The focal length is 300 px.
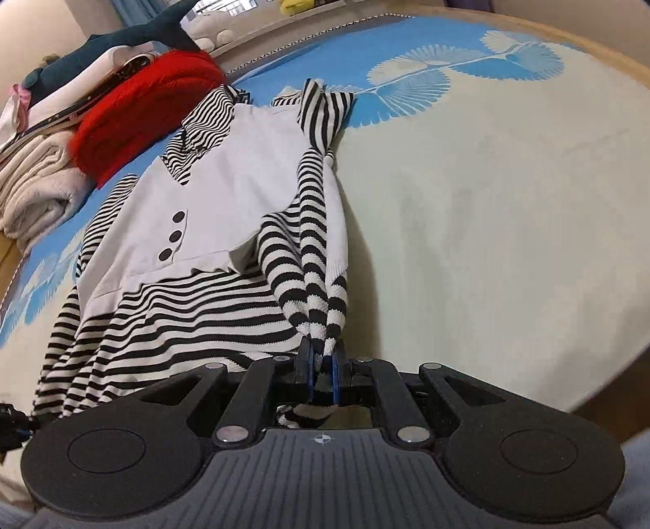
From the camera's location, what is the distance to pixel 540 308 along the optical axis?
15.5 centimetres

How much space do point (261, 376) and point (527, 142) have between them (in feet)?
1.06

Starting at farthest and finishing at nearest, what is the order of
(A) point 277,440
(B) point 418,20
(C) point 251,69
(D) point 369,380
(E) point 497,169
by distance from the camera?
(C) point 251,69 → (B) point 418,20 → (E) point 497,169 → (D) point 369,380 → (A) point 277,440

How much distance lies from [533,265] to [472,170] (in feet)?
0.38

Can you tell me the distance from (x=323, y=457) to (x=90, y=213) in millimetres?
956

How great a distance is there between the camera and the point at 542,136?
24.7 cm

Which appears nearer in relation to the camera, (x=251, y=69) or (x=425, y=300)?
(x=425, y=300)

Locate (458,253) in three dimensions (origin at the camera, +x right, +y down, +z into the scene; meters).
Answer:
(0.093, -0.008, 0.201)

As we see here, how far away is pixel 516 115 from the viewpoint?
282 millimetres

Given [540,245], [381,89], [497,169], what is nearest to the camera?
[540,245]

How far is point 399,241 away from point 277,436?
0.625 ft

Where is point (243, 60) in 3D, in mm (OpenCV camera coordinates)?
(-376, -957, 1172)

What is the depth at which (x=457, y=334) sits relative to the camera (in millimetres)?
165

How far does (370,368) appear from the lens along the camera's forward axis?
0.304 feet

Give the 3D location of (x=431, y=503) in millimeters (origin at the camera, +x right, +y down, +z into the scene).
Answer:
(18, 40, 37)

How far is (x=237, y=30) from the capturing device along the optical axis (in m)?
1.14

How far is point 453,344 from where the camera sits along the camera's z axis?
162mm

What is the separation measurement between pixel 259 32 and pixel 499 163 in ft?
4.51

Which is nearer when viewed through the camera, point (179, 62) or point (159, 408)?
point (159, 408)

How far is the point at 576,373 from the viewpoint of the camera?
0.401 feet

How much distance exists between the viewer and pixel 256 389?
0.08 meters

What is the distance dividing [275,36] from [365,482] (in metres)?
1.55

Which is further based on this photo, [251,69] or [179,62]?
[251,69]
